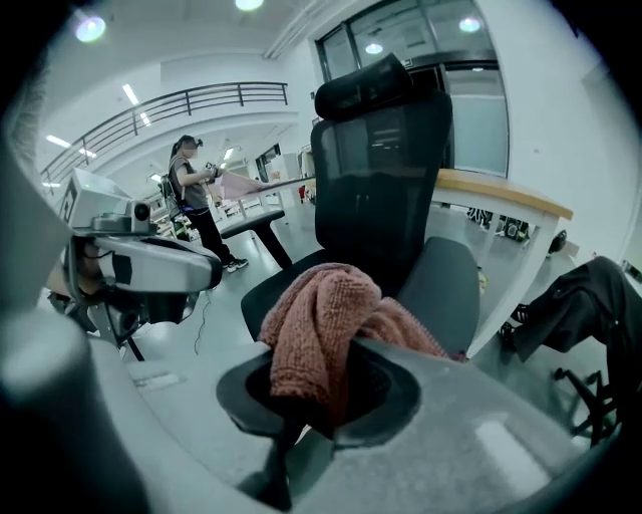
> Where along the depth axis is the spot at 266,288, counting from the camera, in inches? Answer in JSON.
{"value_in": 20.8}
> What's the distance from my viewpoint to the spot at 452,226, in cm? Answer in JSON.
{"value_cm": 159.3}
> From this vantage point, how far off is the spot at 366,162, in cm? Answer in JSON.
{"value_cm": 41.6}
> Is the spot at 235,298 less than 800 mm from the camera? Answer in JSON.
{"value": false}
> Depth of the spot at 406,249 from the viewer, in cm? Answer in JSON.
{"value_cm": 41.3}
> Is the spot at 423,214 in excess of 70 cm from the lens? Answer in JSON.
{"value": false}
